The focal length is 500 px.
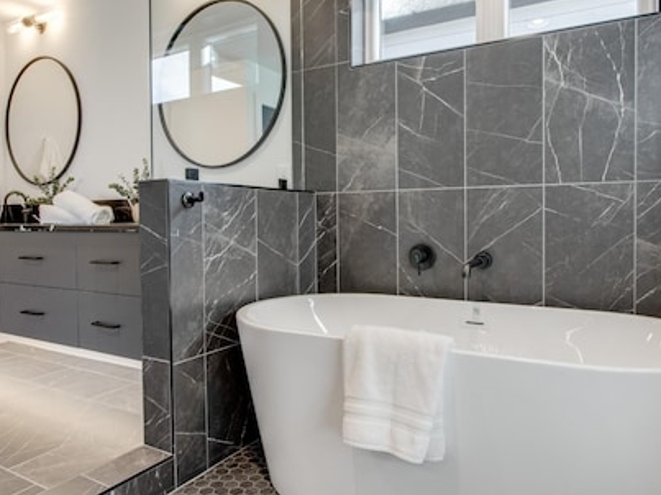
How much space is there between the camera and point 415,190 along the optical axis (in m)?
2.23

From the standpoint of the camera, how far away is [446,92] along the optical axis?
2.13 meters

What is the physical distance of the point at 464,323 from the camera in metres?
2.05

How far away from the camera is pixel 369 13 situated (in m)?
2.45

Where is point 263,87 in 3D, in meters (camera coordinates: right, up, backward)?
(-0.36, 0.86, -2.61)

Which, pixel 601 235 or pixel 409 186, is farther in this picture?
pixel 409 186

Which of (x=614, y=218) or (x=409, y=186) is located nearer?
(x=614, y=218)

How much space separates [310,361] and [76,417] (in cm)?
145

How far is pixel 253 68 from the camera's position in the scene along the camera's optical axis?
2633 millimetres

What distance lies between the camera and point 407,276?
2285mm

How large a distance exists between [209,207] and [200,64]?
118 cm

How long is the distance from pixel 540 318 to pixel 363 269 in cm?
82

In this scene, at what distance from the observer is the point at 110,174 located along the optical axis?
3.12 m

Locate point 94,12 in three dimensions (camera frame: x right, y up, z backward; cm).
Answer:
(-153, 153, -313)

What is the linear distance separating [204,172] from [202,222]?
3.02 ft

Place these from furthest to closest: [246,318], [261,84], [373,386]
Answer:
1. [261,84]
2. [246,318]
3. [373,386]

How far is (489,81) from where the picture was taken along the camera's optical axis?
2.04m

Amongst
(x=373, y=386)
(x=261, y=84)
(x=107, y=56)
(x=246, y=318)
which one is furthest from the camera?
(x=107, y=56)

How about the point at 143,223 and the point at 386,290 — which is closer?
the point at 143,223

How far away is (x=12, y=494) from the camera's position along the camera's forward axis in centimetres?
166

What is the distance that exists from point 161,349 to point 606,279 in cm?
166

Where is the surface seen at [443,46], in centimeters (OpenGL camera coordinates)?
(53, 94, -228)

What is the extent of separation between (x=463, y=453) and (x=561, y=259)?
0.97 meters
